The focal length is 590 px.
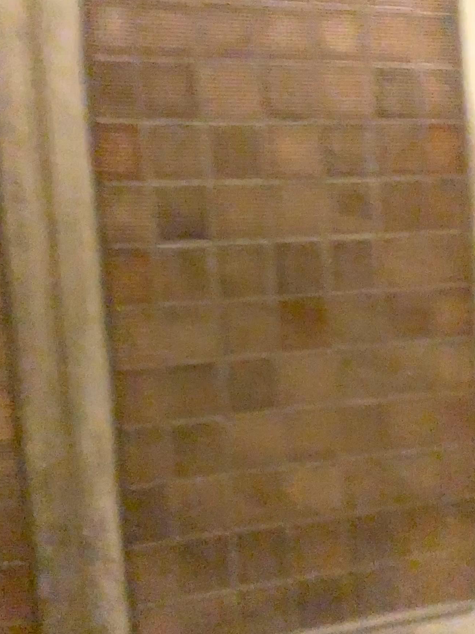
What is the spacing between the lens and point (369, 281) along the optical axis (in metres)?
2.70

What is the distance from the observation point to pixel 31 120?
2.34 m

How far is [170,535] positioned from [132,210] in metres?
1.39

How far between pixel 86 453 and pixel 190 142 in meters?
1.36

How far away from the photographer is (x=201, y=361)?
2529mm

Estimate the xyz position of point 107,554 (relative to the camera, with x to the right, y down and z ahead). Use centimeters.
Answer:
(-54, 99, 244)

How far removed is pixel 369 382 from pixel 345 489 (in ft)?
1.65

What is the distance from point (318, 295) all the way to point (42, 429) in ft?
4.27

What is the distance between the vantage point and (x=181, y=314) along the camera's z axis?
2509 mm

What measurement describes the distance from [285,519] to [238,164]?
158 centimetres

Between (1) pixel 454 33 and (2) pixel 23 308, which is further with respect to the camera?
(1) pixel 454 33

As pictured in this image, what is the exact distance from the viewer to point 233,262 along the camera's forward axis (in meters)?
2.55

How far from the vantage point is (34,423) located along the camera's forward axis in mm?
2364

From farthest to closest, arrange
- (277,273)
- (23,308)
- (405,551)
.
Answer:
(405,551) > (277,273) > (23,308)

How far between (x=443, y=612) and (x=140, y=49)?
9.40 ft

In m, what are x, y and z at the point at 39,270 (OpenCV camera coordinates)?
(-0.79, -0.18, 2.36)

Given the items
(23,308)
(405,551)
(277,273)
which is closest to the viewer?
(23,308)

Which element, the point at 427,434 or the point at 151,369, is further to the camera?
the point at 427,434

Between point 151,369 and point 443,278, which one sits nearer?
point 151,369

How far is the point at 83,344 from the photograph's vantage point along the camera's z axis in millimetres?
2390

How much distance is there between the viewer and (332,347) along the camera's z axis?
2.66 meters

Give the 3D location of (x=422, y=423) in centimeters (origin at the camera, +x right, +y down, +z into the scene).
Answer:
(87, 50, 277)

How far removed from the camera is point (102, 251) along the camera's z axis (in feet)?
7.97
